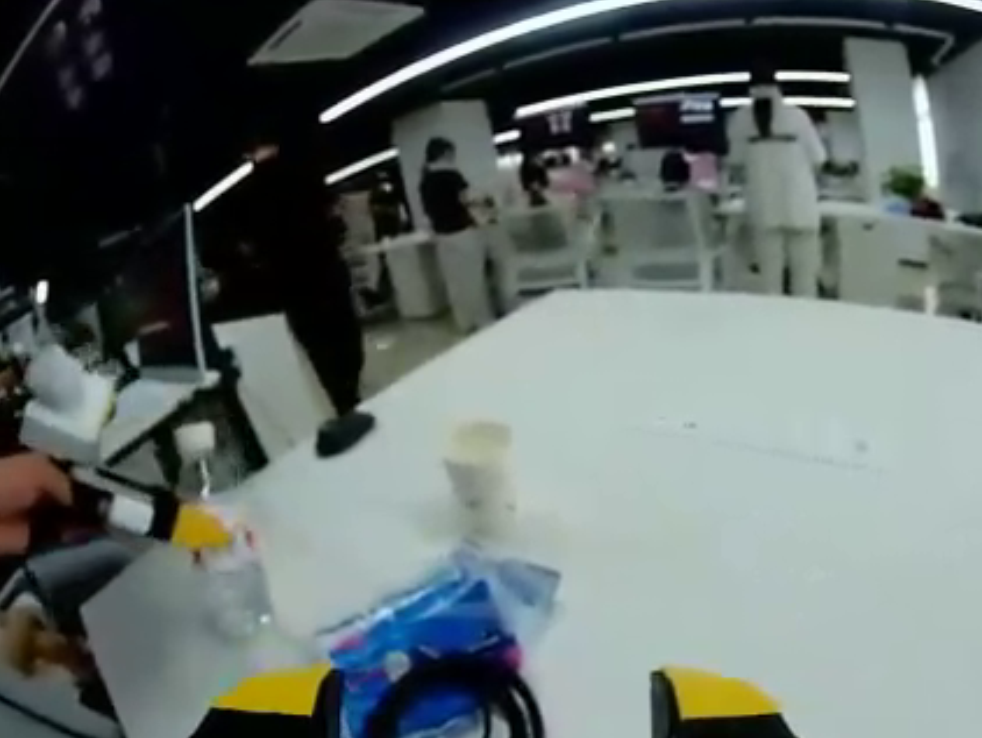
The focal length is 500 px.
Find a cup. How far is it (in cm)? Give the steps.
Location: (478, 457)
Opposite edges: (453, 482), (511, 478)
Span in pixels = √((511 − 453)² + (482 − 478)²) = 58 px
Actual span ≈ 4.8 cm
Distance = focal length × actual span ÷ span in pixels = 500 × 4.8 ÷ 58 = 41.4 cm
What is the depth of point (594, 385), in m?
0.661
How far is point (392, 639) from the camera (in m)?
0.311
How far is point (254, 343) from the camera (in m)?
1.837
